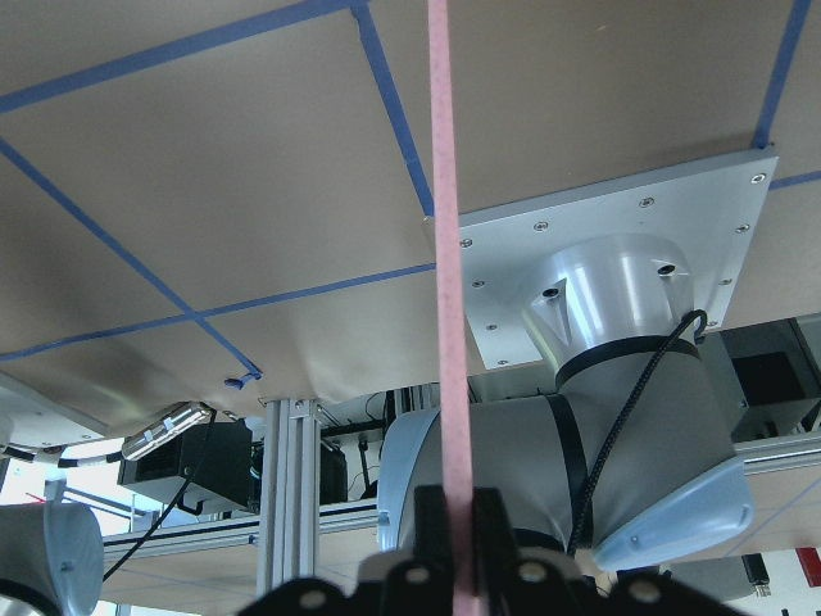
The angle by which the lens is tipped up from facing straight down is 57 deg.
